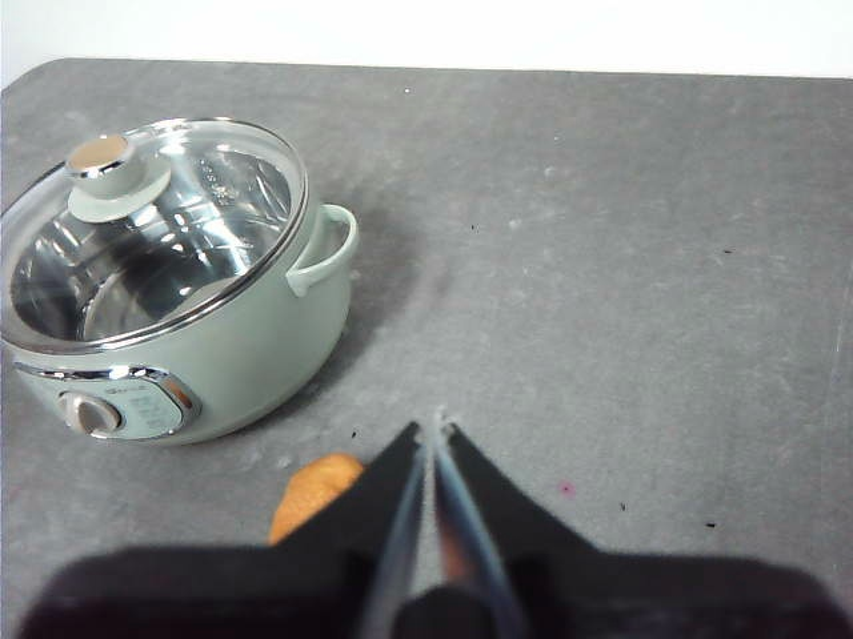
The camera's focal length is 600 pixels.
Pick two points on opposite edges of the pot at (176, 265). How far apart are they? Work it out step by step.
Real span ≈ 25.5 cm
Opposite edges: (176, 119), (184, 442)
Span in pixels = √((184 − 176)² + (442 − 119)²) = 323 px
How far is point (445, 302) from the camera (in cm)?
52.6
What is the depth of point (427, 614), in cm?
10.5
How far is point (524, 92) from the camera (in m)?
0.718
